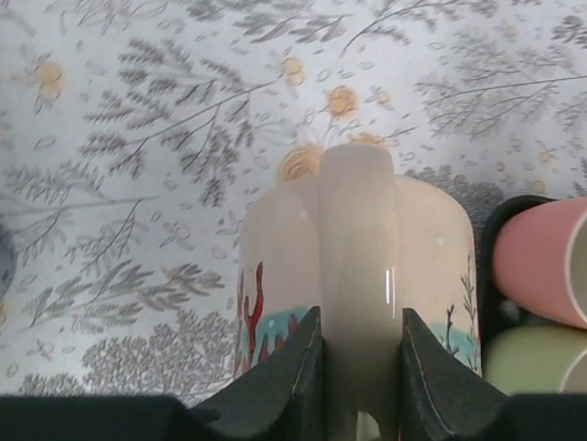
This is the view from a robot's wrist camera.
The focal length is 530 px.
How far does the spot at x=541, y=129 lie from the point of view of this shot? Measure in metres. 0.385 metres
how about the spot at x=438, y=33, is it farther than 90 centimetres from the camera nope
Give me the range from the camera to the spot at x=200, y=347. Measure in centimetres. 33.3 centimetres
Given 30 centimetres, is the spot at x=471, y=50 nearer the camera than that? nope
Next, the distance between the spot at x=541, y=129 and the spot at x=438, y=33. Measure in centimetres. 10.8 centimetres
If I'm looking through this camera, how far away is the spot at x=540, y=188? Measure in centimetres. 38.4 centimetres
